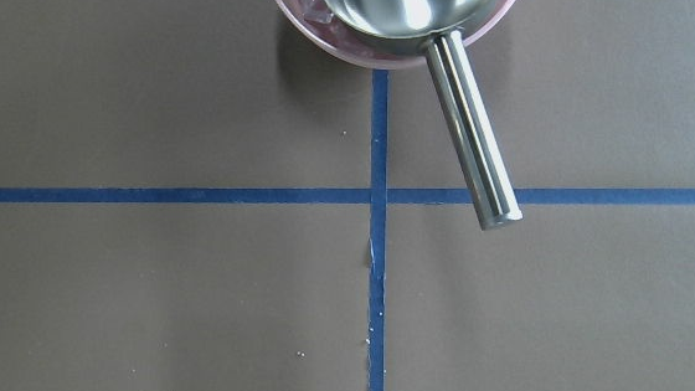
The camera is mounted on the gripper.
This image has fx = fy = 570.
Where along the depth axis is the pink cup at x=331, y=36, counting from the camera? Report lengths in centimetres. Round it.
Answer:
The pink cup at x=331, y=36 sits about 33 centimetres away.
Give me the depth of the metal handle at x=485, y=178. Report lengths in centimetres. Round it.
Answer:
26 centimetres from the camera.
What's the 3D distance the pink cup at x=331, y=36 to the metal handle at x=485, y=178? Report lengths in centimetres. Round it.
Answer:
I'd say 13 centimetres.
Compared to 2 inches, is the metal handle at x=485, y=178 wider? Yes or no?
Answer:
no
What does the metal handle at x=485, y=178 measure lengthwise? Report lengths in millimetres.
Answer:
About 94 millimetres, I think.
